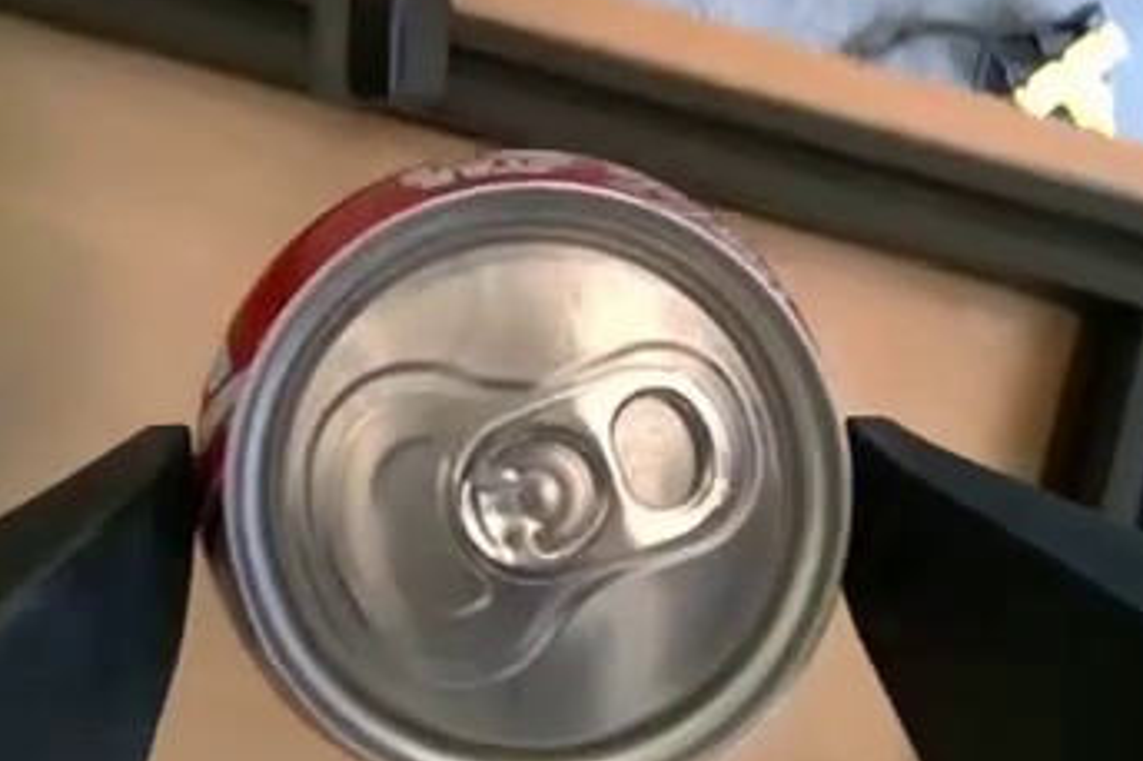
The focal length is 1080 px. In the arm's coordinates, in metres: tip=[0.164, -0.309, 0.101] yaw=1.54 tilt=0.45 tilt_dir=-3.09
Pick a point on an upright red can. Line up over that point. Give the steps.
Upright red can: pixel (519, 506)
Spot straight below the gripper: (525, 491)
Gap right in the picture ≈ -0.001 m
Gap up in the picture ≈ 0.000 m
Picture right, in the arm's axes = (cos(yaw), sin(yaw)) = (cos(1.54), sin(1.54)) = (0.031, 1.000)
Picture up, in the arm's axes = (-sin(yaw), cos(yaw)) = (-1.000, 0.031)
Move = gap right * picture right + gap up * picture up = -0.001 * (0.031, 1.000) + 0.000 * (-1.000, 0.031) = (0.000, -0.001) m
New position = tip + move = (0.164, -0.309) + (0.000, -0.001) = (0.164, -0.310) m
Distance to move = sqrt(0.000^2 + (-0.001)^2) = 0.001 m
Lined up to begin with (within 0.02 m)? 0.001 < 0.02, so yes
